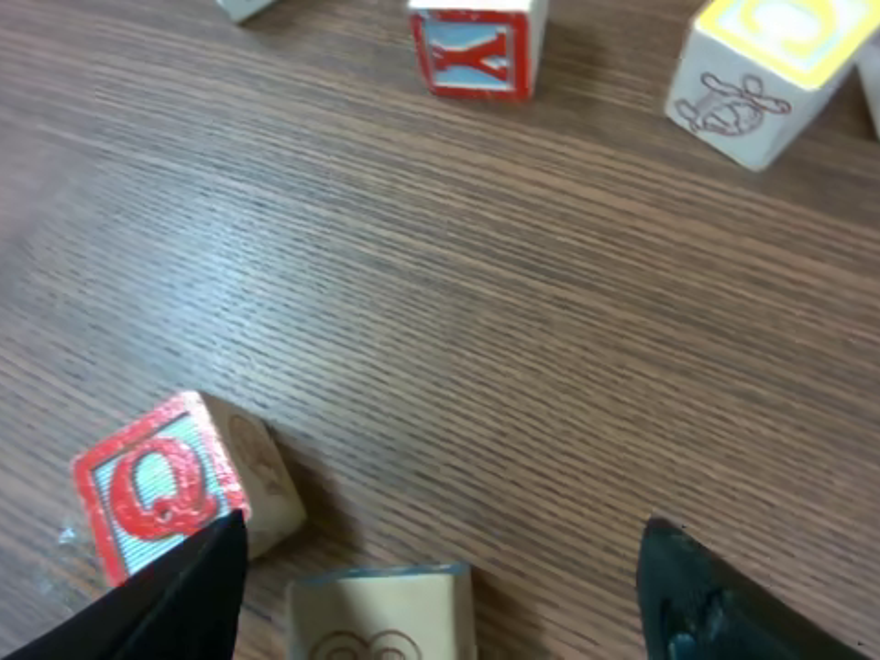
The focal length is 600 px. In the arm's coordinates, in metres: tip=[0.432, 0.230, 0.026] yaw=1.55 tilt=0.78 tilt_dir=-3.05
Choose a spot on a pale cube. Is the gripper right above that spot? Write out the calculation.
Pale cube: pixel (384, 613)
Where the gripper would land: (459, 545)
Gap right in the image ≈ -0.011 m
Gap up in the image ≈ -0.010 m
Image right, in the arm's axes = (cos(yaw), sin(yaw)) = (cos(1.55), sin(1.55)) = (0.021, 1.000)
Image up, in the arm's axes = (-sin(yaw), cos(yaw)) = (-1.000, 0.021)
Move = gap right · image right + gap up · image up = -0.011 · (0.021, 1.000) + (-0.010) · (-1.000, 0.021) = (0.010, -0.011) m
Target = tip + move = (0.432, 0.230) + (0.010, -0.011) = (0.442, 0.219) m
Length of the move = √(0.010² + (-0.011)²) = 0.015 m
Lined up (within 0.02 m)? 0.015 < 0.02, so yes
